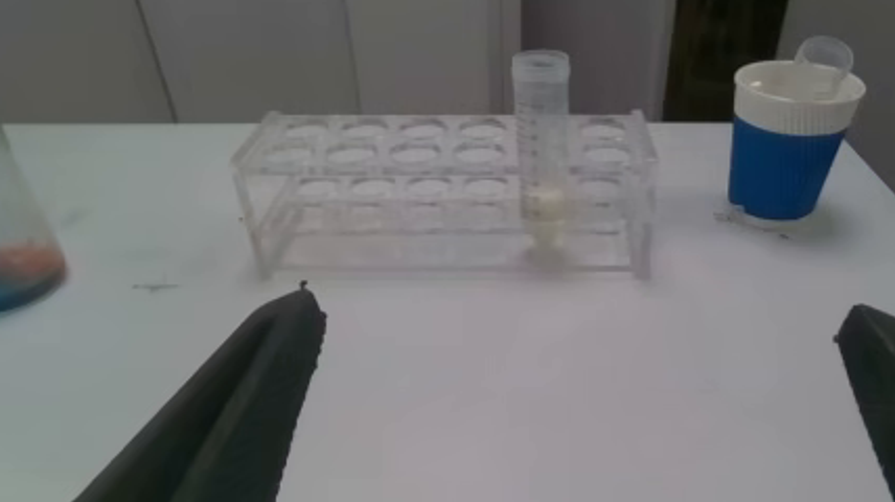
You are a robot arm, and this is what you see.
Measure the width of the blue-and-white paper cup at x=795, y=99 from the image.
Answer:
Approx. 6.4 cm.
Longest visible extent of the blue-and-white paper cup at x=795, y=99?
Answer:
Approx. 10.1 cm.
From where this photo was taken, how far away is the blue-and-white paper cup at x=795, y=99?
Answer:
Approx. 43.3 cm.
